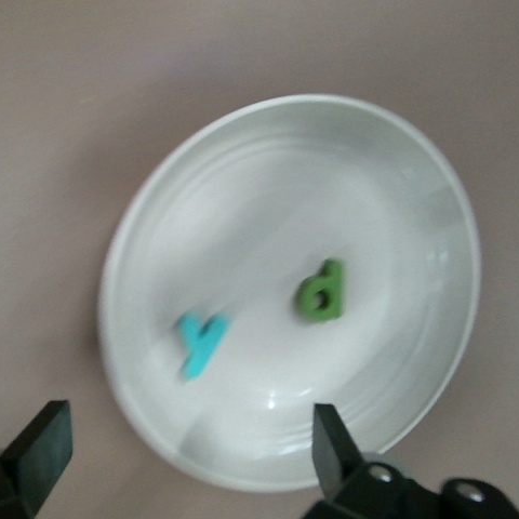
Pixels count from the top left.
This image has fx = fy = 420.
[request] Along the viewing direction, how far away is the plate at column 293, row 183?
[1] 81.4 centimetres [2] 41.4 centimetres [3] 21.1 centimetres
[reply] 3
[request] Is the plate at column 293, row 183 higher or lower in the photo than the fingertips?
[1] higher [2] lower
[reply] 1
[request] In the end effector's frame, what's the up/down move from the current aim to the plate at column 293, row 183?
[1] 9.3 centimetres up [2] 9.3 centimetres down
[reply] 1
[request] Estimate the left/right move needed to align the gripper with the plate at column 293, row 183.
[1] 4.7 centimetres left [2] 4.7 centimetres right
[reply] 2
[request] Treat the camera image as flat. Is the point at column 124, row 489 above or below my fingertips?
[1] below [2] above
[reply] 1
